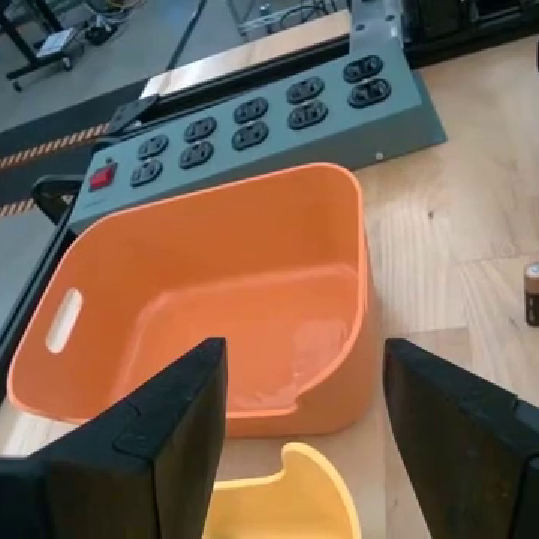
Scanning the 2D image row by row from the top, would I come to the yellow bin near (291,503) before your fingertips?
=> No.
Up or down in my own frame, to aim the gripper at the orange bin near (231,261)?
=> Down.
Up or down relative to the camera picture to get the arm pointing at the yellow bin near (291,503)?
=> Down.
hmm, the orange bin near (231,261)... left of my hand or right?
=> Left.
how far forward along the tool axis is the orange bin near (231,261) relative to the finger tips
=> 23.0 cm.
